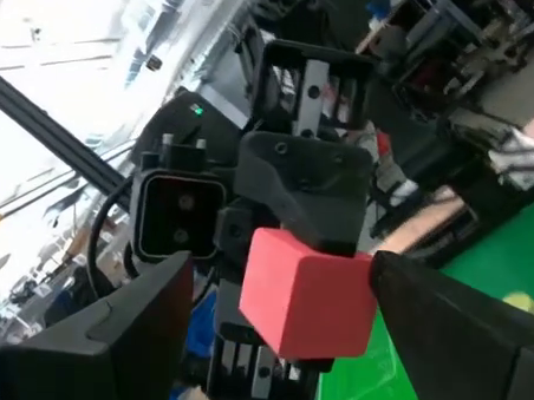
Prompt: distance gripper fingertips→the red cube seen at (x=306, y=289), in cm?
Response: 1.0 centimeters

